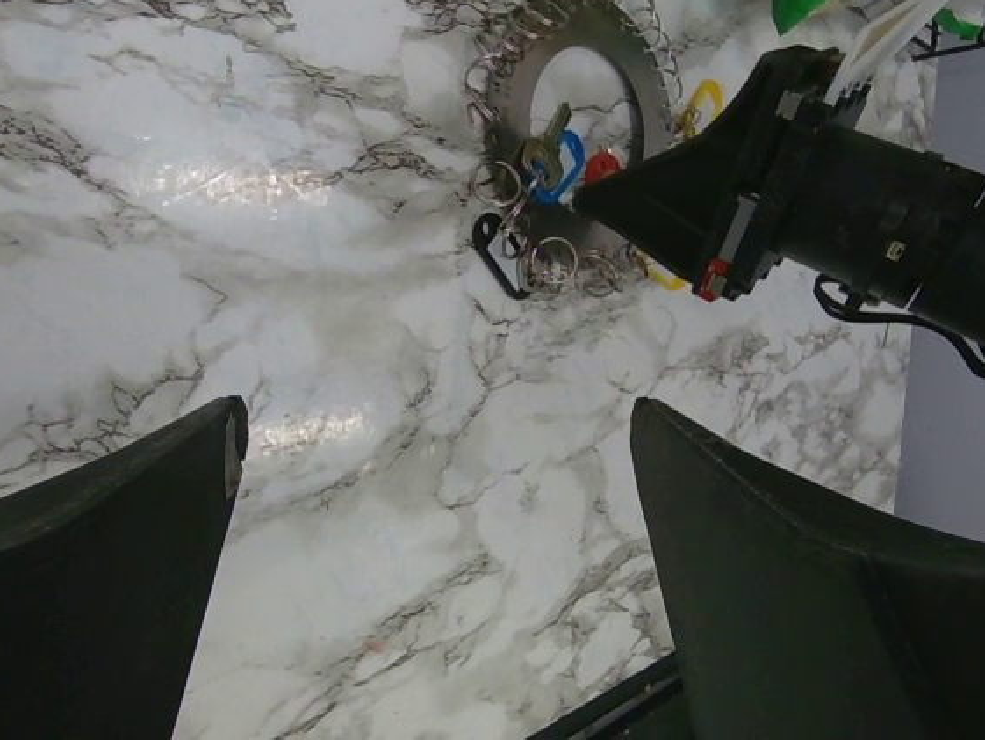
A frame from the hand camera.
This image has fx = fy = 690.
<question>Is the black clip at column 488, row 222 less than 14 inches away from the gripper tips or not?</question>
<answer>yes</answer>
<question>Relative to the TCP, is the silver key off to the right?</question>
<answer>yes</answer>
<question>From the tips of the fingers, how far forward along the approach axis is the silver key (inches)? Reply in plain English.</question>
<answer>7.8 inches from the fingertips.</answer>
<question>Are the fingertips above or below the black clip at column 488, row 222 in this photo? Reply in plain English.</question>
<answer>The fingertips appear below the black clip at column 488, row 222 in the photo.</answer>
